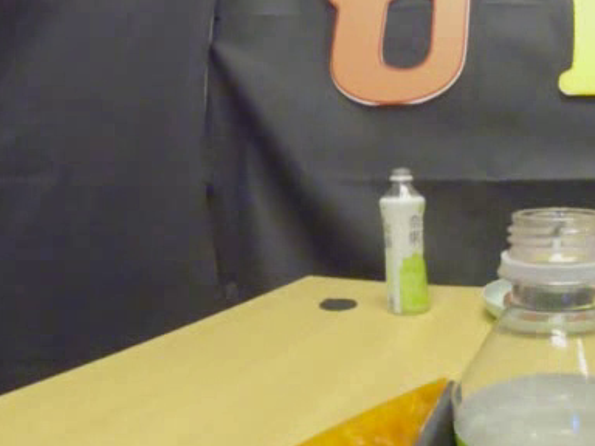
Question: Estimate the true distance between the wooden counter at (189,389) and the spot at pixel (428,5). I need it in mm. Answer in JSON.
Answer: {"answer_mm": 845}

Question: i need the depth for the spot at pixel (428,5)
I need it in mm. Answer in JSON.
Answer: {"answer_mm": 865}

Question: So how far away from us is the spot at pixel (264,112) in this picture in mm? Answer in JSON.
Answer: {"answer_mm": 1001}

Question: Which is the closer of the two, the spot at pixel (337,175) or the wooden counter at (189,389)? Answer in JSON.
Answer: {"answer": "wooden counter at (189,389)"}

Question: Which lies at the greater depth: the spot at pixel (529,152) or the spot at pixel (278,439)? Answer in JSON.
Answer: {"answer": "spot at pixel (529,152)"}

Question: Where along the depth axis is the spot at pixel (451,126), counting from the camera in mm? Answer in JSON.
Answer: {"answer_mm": 850}

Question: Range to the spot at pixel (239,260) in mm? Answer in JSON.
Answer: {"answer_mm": 1065}

